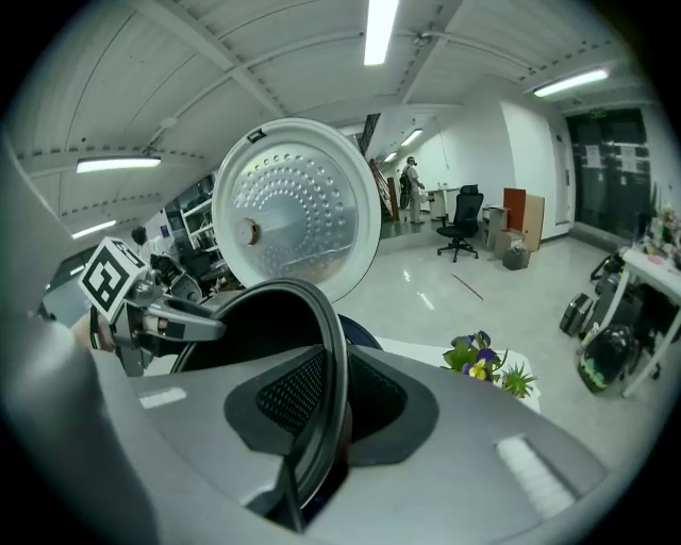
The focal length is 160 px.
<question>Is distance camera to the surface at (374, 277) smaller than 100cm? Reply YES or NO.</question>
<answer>NO</answer>
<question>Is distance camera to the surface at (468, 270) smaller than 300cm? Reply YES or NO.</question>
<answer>YES</answer>
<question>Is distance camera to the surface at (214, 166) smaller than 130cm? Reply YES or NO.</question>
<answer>NO</answer>
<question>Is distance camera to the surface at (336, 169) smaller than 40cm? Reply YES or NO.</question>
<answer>YES</answer>
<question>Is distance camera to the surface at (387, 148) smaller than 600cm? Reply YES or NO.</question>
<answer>YES</answer>
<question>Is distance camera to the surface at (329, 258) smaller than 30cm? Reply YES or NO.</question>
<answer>YES</answer>
